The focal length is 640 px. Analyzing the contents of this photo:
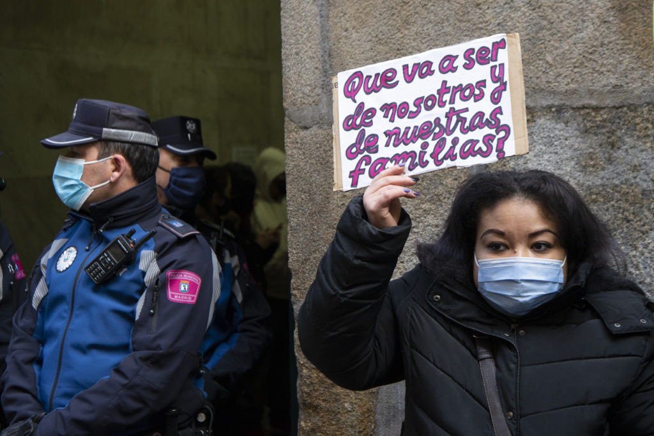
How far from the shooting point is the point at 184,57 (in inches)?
209

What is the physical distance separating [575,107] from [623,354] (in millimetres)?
843

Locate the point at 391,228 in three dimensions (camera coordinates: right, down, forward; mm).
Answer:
(148, 24, 1460)

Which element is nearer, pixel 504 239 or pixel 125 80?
pixel 504 239

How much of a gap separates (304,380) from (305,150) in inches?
35.4

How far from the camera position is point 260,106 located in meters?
5.82

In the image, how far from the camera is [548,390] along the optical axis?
142cm

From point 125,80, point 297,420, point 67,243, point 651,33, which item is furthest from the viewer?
point 125,80

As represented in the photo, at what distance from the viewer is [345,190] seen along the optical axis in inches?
68.4

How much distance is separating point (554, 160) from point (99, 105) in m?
1.54

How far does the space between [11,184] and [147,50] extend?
1487 millimetres

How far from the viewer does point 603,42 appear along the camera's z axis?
1.90 metres

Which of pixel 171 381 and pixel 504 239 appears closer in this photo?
pixel 504 239

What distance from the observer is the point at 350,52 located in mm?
2400

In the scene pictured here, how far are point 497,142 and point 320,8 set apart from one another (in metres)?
1.18

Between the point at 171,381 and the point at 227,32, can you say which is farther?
the point at 227,32

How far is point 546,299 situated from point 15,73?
173 inches

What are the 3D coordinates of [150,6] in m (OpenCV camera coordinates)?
(-1.42, -1.71, 5.14)

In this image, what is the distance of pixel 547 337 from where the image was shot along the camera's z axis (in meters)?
1.48

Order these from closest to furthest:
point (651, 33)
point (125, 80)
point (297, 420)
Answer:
1. point (651, 33)
2. point (297, 420)
3. point (125, 80)

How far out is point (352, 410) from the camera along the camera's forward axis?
7.79ft

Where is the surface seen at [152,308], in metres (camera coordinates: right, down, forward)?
(-0.53, 0.28, 1.95)

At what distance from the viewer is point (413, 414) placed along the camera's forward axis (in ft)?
5.05
